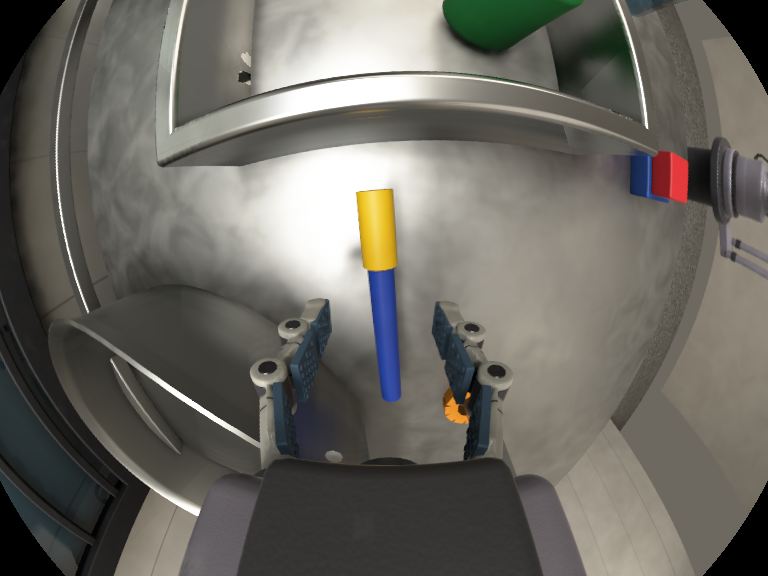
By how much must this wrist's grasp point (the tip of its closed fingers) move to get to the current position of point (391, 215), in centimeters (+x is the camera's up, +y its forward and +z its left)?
(7.2, 3.2, -0.6)

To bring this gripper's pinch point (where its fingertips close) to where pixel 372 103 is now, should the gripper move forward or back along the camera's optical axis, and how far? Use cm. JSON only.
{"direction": "back", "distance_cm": 4.8}

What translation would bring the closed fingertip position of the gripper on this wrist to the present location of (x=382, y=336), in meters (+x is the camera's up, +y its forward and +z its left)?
(-0.016, 0.068, 0.000)

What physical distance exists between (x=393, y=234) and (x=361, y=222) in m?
0.024

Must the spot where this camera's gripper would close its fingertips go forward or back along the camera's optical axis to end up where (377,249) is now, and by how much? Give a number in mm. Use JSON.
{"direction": "forward", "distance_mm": 36}

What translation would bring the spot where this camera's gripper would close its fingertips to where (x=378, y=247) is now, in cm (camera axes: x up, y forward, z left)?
(5.1, 3.6, 0.3)

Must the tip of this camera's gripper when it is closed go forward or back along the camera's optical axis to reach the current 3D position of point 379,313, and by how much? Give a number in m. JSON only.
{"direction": "forward", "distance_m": 0.060}

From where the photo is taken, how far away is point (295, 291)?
233mm

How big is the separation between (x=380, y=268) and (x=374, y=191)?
0.053 metres

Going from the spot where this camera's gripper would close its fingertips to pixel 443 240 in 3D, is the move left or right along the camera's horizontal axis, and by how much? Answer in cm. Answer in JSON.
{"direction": "right", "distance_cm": 5.2}

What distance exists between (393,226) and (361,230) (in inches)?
0.87

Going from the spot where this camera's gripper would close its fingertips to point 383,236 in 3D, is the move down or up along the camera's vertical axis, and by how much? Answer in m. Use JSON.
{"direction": "up", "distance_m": 0.058}

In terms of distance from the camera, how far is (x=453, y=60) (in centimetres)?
15.1

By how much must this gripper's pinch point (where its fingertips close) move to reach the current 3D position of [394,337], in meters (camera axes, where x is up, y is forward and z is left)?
(-0.017, 0.071, -0.010)

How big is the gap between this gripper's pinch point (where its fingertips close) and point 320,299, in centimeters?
3.9

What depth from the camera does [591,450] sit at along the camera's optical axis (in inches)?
57.00

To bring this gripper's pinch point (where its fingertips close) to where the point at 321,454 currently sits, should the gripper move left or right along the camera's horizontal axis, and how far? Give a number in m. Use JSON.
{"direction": "left", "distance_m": 0.044}

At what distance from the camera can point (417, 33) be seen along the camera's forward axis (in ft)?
0.460

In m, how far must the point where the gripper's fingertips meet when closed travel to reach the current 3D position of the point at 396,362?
0.093

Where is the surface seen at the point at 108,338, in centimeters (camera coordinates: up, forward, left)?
(-3.2, 9.5, 17.6)
